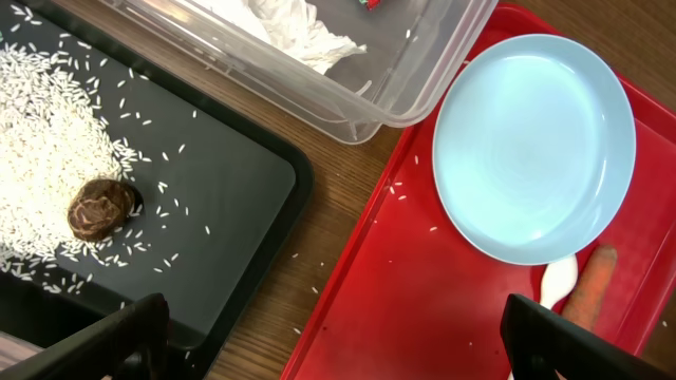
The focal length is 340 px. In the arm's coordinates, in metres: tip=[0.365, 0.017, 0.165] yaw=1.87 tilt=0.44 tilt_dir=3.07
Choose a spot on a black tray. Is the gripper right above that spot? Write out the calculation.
Black tray: at (238, 175)
Going straight down, the gripper lands at: (300, 223)
Error right in the image ≈ -0.046 m
Error up in the image ≈ 0.036 m
Image right, in the arm's axes = (cos(yaw), sin(yaw)) = (cos(1.87), sin(1.87)) = (-0.295, 0.956)
Image up, in the arm's axes = (-sin(yaw), cos(yaw)) = (-0.956, -0.295)
Move = error right · image right + error up · image up = -0.046 · (-0.295, 0.956) + 0.036 · (-0.956, -0.295) = (-0.021, -0.055) m
New position = tip + move = (0.365, 0.017) + (-0.021, -0.055) = (0.344, -0.038) m
Distance to move = √((-0.021)² + (-0.055)²) = 0.059 m
Lined up (within 0.02 m)? 0.059 ≥ 0.02, so no
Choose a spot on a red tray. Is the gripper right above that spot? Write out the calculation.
Red tray: at (405, 322)
Going straight down, the gripper lands at: (300, 223)
Error right in the image ≈ 0.088 m
Error up in the image ≈ -0.086 m
Image right, in the arm's axes = (cos(yaw), sin(yaw)) = (cos(1.87), sin(1.87)) = (-0.295, 0.956)
Image up, in the arm's axes = (-sin(yaw), cos(yaw)) = (-0.956, -0.295)
Move = error right · image right + error up · image up = 0.088 · (-0.295, 0.956) + (-0.086) · (-0.956, -0.295) = (0.056, 0.109) m
New position = tip + move = (0.365, 0.017) + (0.056, 0.109) = (0.421, 0.126) m
Distance to move = √(0.056² + 0.109²) = 0.123 m
Lined up (within 0.02 m)? 0.123 ≥ 0.02, so no
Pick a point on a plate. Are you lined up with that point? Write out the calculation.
Plate: at (533, 148)
Going straight down, the gripper lands at: (300, 223)
Error right in the image ≈ 0.199 m
Error up in the image ≈ 0.062 m
Image right, in the arm's axes = (cos(yaw), sin(yaw)) = (cos(1.87), sin(1.87)) = (-0.295, 0.956)
Image up, in the arm's axes = (-sin(yaw), cos(yaw)) = (-0.956, -0.295)
Move = error right · image right + error up · image up = 0.199 · (-0.295, 0.956) + 0.062 · (-0.956, -0.295) = (-0.118, 0.172) m
New position = tip + move = (0.365, 0.017) + (-0.118, 0.172) = (0.247, 0.189) m
Distance to move = √((-0.118)² + 0.172²) = 0.209 m
Lined up (within 0.02 m)? 0.209 ≥ 0.02, so no
